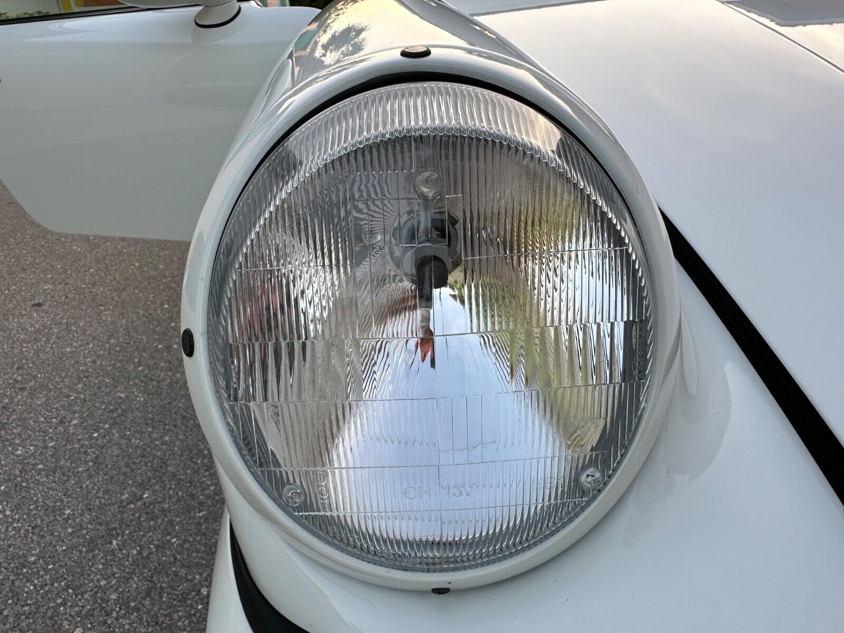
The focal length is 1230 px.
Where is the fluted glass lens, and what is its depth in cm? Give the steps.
Position in the image: (431, 327)
Endpoints: (418, 84), (445, 569)
Span in pixels = √((445 - 418)² + (569 - 84)²) = 486 px
Real span ≈ 18.0 cm
Depth = focal length · real span / span in pixels = 1230 · 18.0 / 486 = 45.6 cm
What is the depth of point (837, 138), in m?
0.509
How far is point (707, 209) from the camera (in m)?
0.509
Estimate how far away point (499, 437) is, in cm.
45.9
